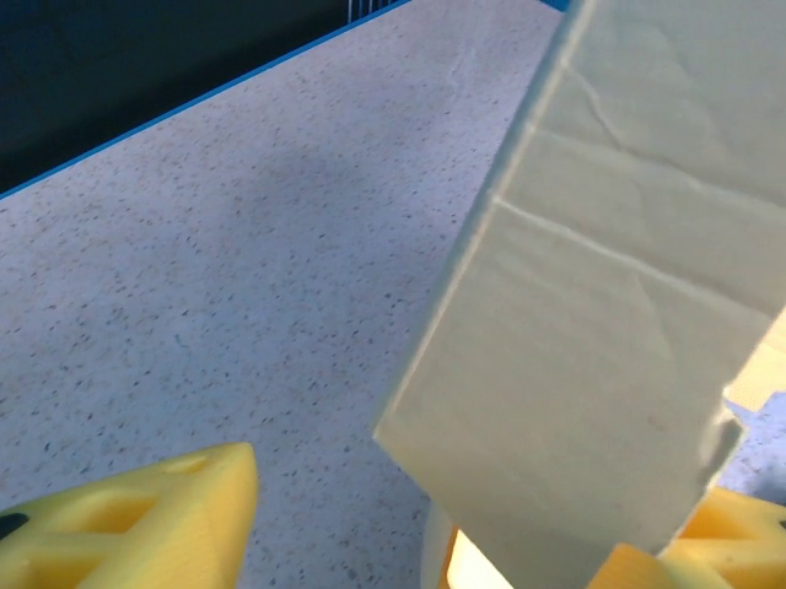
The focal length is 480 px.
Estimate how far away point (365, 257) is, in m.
0.35
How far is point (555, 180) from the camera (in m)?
0.06
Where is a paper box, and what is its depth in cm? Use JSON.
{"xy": [612, 287], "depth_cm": 5.7}
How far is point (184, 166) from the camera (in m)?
0.38
